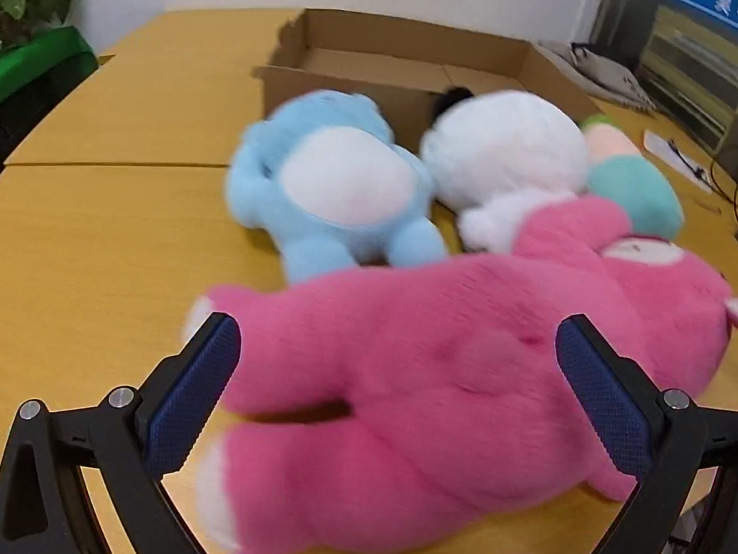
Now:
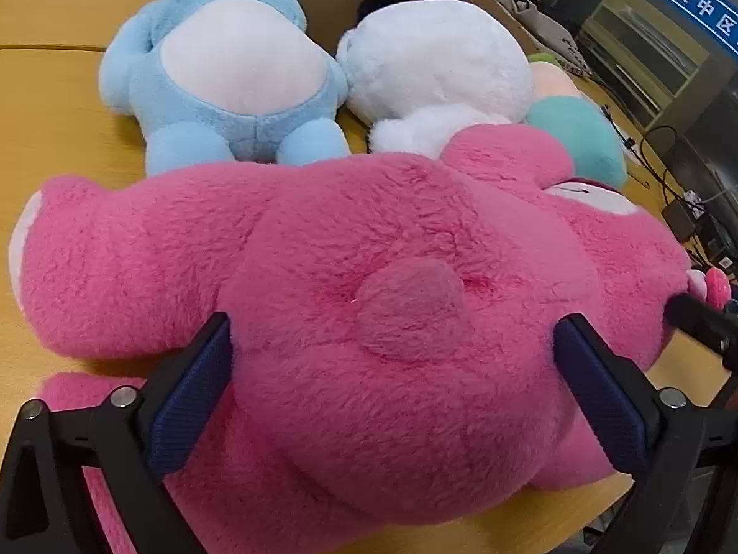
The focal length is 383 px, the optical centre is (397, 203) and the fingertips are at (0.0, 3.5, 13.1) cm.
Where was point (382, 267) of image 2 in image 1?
[468, 337]
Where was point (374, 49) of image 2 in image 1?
[451, 150]
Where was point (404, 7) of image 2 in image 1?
[470, 106]
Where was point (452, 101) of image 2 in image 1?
[520, 186]
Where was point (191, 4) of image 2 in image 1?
[297, 136]
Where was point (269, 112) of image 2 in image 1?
[376, 220]
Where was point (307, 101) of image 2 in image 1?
[405, 208]
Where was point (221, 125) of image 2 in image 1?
[342, 236]
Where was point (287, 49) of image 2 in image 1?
[383, 168]
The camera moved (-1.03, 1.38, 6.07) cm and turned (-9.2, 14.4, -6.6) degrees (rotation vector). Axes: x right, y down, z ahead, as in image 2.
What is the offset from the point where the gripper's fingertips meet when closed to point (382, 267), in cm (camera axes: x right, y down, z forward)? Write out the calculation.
Same point in image 1: (468, 337)
Lens distortion: too large to triangulate
Estimated depth ≈ 10.2 cm
Right of the camera = (x - centre x) × depth / focal length = (382 - 397) × 10.2 / 383 = -0.4 cm
Down from the camera = (y - centre y) × depth / focal length = (267 - 203) × 10.2 / 383 = 1.7 cm
From the fingertips = (right, down, depth) - fingertips = (-0.4, 1.7, 10.2) - (0.0, 3.5, 13.1) = (-0.4, -1.8, -2.9) cm
Would the fingertips close on that exact spot? no
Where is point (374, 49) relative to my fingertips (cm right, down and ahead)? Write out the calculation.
Same point in image 1: (451, 150)
Lens distortion: too large to triangulate
Estimated depth ≈ 25.8 cm
Right of the camera ≈ -1.6 cm
Down from the camera ≈ -11.0 cm
From the fingertips = (right, down, depth) - fingertips = (-1.6, -11.0, 25.8) - (0.0, 3.5, 13.1) = (-1.6, -14.5, 12.7) cm
Would the fingertips close on that exact spot? no
